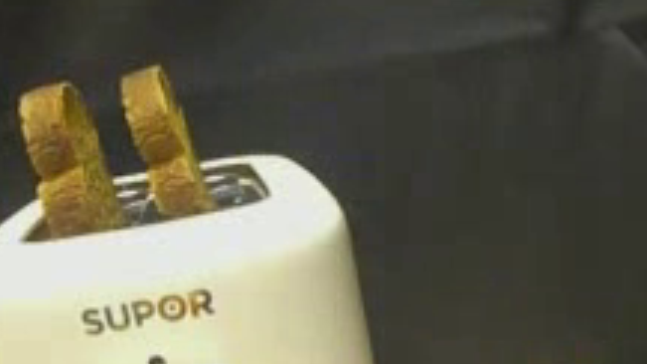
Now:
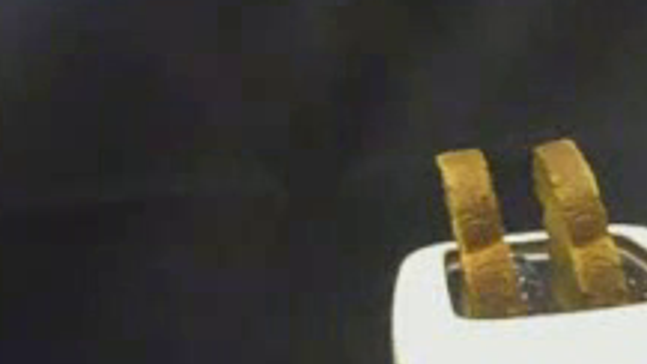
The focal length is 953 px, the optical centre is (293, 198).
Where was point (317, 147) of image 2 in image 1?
out of view
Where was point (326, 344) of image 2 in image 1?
out of view
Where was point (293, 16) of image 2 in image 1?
out of view
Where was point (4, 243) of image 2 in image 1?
out of view
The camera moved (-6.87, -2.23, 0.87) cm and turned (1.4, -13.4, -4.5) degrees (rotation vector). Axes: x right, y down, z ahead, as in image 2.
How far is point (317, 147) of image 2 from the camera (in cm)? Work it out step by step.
Match in image 1: out of view, so can't triangulate
Estimated depth ~ 48.0 cm
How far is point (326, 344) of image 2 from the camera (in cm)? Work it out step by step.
Match in image 1: out of view, so can't triangulate
Estimated depth ~ 49.5 cm
